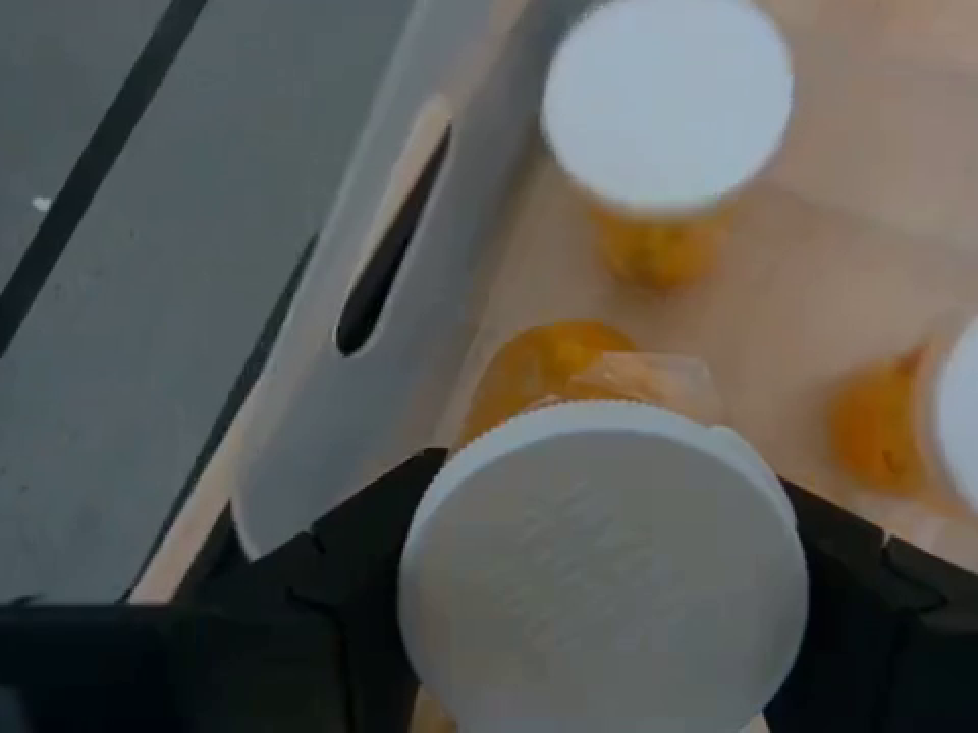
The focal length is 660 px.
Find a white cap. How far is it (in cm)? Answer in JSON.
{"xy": [600, 575], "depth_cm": 6.7}
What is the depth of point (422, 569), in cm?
6.9
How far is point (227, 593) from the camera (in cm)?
6.1
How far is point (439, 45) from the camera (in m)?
0.13
